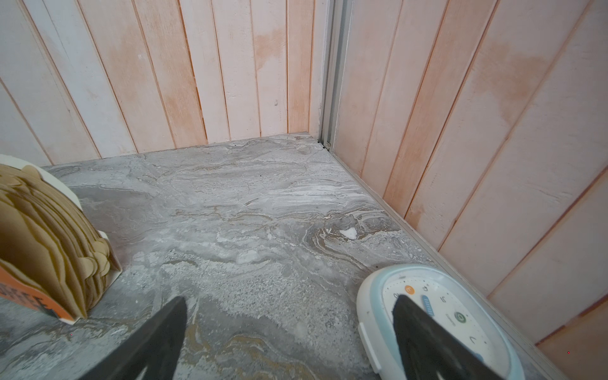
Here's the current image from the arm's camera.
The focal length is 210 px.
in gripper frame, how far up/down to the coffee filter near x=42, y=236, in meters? 0.028 m down.
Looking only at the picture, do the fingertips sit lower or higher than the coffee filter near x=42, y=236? Lower.
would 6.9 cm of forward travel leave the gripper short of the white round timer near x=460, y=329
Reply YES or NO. NO.
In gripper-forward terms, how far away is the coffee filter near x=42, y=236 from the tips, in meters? 0.082 m.
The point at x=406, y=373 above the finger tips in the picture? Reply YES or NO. NO.
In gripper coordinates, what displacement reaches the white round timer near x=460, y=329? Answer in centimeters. 12.6 cm right / 6.8 cm down / 3.1 cm forward.
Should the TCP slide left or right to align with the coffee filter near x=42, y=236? Left.
